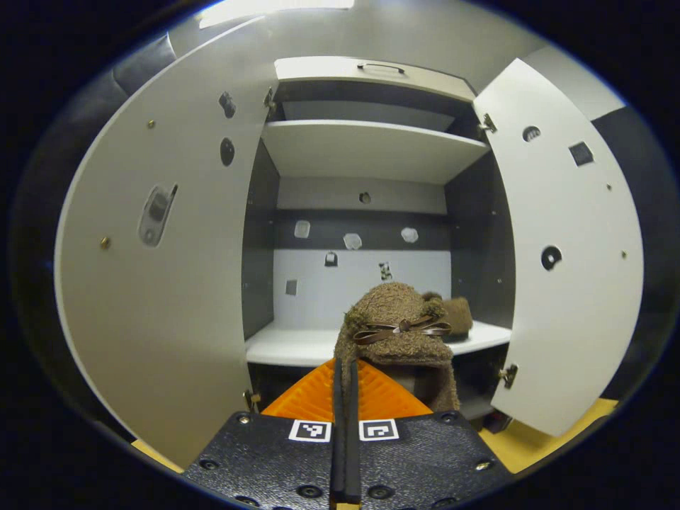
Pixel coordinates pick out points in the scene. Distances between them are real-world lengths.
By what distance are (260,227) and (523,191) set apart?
0.502 metres

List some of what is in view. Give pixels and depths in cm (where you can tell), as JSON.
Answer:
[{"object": "brown fuzzy shoe", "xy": [399, 330], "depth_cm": 14.1}, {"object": "drawer", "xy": [375, 71]}]

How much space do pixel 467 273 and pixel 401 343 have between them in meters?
0.447

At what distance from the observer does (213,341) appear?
197mm

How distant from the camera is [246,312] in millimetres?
359

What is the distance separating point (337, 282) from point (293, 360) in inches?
11.93

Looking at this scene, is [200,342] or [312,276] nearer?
[200,342]

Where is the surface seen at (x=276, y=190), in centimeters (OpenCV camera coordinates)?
(-16.5, -19.2, 55.1)

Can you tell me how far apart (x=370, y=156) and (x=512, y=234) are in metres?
0.354

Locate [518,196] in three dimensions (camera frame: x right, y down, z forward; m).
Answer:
(0.311, -0.119, 0.293)

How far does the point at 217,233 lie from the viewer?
0.729 feet

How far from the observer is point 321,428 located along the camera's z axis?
0.196ft

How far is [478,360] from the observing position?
0.386 meters

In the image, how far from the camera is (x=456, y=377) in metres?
0.444

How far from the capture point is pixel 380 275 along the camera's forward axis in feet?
1.870

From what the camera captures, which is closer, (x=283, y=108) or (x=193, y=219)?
(x=193, y=219)

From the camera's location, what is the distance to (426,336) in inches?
5.28
